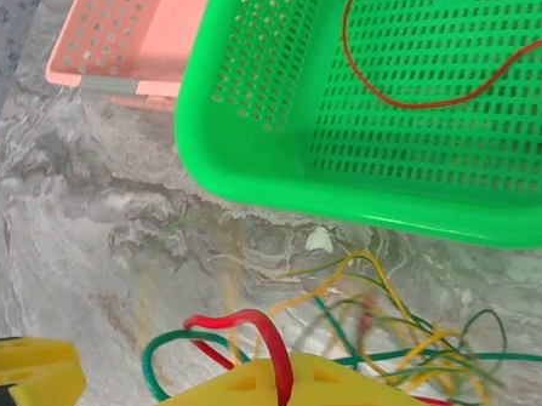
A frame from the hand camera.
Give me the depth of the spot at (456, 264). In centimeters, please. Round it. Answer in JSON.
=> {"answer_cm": 28}
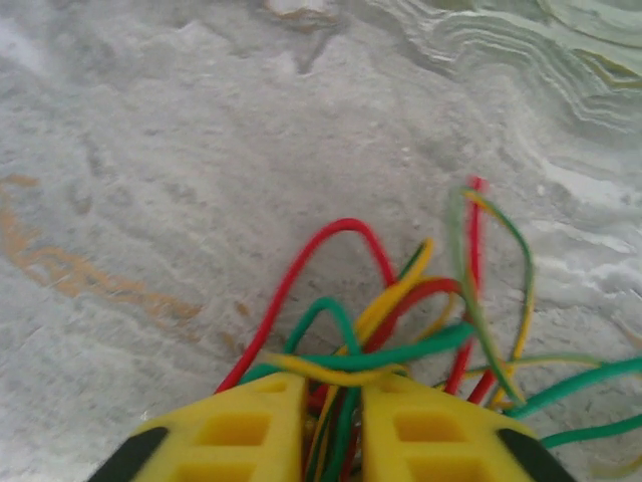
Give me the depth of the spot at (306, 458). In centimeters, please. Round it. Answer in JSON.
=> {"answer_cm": 9}
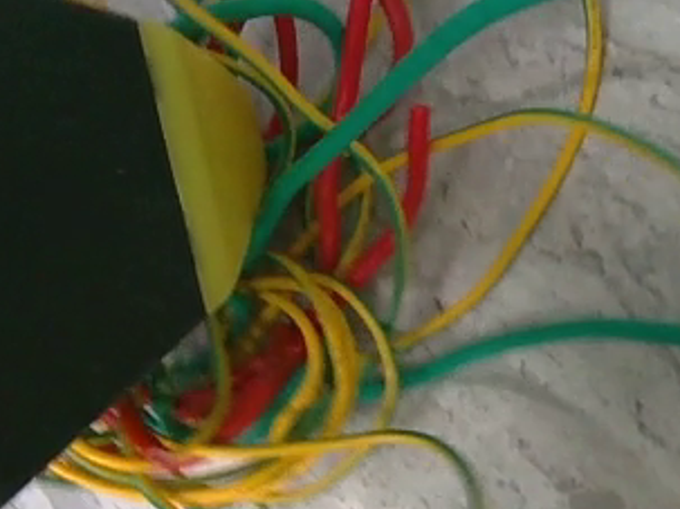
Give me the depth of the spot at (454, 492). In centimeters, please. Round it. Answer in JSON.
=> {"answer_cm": 13}
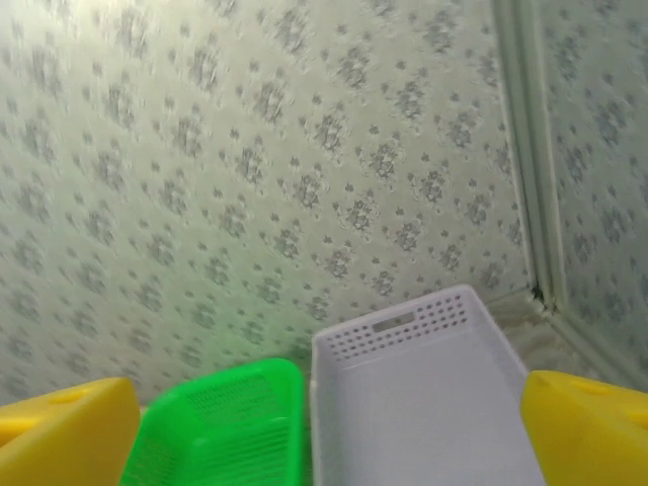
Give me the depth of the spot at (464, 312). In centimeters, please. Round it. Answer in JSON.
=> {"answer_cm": 61}
